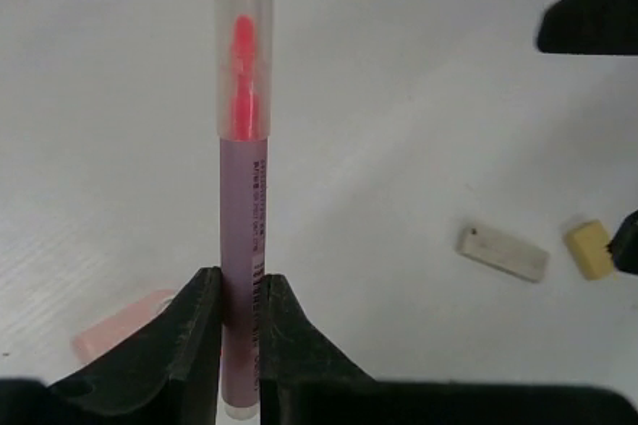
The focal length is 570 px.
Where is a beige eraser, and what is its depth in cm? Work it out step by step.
Position in the image: (589, 240)
Opposite edges: (580, 226), (605, 276)
Span in the image = sqrt((605 - 580)**2 + (276 - 226)**2) = 56 px
True span ~ 3.5 cm
Depth = focal length * true span / span in the image = 570 * 3.5 / 56 = 35.6 cm
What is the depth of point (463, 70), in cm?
37.4
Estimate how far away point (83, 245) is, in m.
0.320
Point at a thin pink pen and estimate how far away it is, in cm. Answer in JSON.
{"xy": [248, 26], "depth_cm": 11.6}
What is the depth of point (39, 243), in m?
0.316
